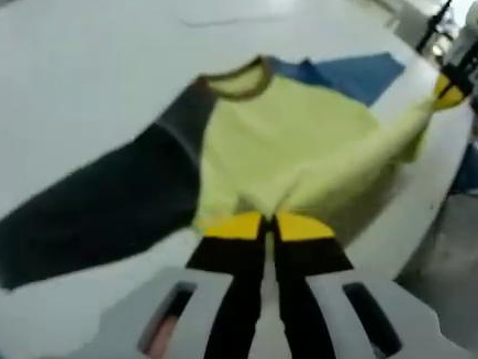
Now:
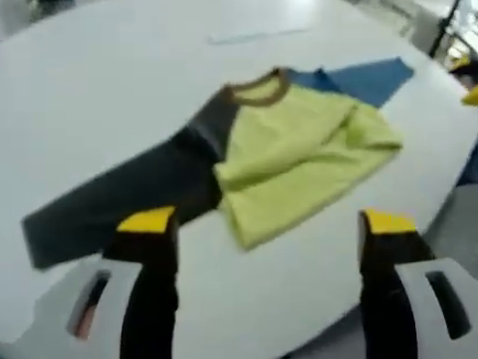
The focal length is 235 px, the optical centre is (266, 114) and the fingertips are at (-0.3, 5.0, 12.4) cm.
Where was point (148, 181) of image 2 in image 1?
[112, 187]
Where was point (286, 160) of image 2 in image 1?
[268, 164]
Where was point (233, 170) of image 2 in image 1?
[208, 175]
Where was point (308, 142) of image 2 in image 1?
[293, 144]
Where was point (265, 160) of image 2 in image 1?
[244, 164]
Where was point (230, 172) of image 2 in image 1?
[205, 177]
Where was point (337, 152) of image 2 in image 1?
[326, 156]
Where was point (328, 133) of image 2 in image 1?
[314, 134]
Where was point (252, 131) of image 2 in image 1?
[230, 130]
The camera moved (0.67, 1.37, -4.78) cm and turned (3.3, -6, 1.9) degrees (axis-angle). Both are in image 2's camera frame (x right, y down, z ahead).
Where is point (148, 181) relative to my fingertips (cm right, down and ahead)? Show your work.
Match in image 1: (112, 187)
Lens distortion: too large to triangulate
Depth ≈ 27.3 cm
Right of the camera ≈ -15.5 cm
Down from the camera ≈ 8.7 cm
From the fingertips = (right, down, depth) - fingertips = (-15.5, 8.7, 27.3) - (-0.3, 5.0, 12.4) = (-15.2, 3.7, 14.9) cm
Between the fingers? no
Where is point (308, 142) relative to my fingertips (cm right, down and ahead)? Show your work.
Match in image 1: (293, 144)
Lens distortion: small
With the camera's turn undone = (293, 144) rotated by (-3.3, 6, -1.9) degrees = (320, 157)
Parallax in y = 157 - 142 = 15 px
Pixels from centre = 157 - 114 = 43 px
Depth = (focal length × move down - pixels from centre × move ahead) / parallax = (235 × 1.37 - 43 × (-4.78)) / 15 = (321.95 - (-205.54)) / 15 = 527.49 / 15 = 35.2 cm
Right of the camera = (x - centre x) × depth / focal length = (308 - 266) × 35.2 / 235 = 6.3 cm
Down from the camera = (y - centre y) × depth / focal length = (142 - 114) × 35.2 / 235 = 4.2 cm
From the fingertips = (right, down, depth) - fingertips = (6.3, 4.2, 35.2) - (-0.3, 5.0, 12.4) = (6.6, -0.8, 22.8) cm
Between the fingers? no
